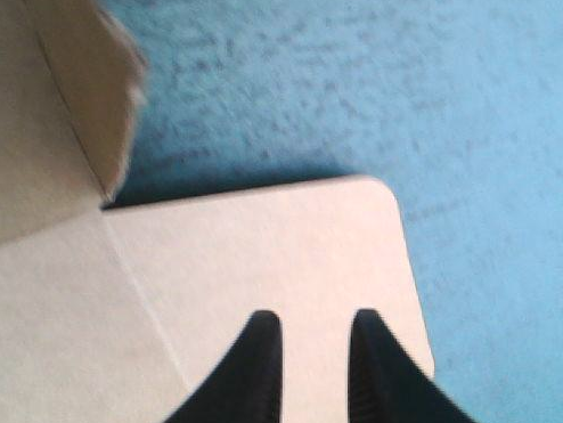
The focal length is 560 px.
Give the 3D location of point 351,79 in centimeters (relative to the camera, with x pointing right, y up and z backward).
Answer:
(2.7, 5.1, -21.4)

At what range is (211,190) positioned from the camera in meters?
0.209

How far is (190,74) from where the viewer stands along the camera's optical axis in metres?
0.196

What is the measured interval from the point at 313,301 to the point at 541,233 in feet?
0.393

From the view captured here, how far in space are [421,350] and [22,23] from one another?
207 mm

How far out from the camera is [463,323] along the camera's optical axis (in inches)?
10.54

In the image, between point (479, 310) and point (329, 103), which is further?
point (479, 310)

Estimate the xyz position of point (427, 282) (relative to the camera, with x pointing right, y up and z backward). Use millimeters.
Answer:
(66, -32, -254)

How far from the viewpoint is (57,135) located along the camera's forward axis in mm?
186

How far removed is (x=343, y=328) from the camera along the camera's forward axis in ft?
0.802

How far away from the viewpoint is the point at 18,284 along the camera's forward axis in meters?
0.194

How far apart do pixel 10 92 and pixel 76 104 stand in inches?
0.86

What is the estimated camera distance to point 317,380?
247mm

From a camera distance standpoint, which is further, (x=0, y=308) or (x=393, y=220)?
(x=393, y=220)

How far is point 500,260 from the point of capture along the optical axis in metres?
0.265

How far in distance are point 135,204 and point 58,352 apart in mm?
58

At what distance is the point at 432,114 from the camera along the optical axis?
0.231 meters

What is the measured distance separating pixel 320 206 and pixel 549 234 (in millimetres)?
124

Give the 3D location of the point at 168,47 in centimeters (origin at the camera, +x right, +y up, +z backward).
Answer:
(-3.8, 5.5, -19.1)

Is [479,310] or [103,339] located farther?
[479,310]

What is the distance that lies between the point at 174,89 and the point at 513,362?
0.705ft
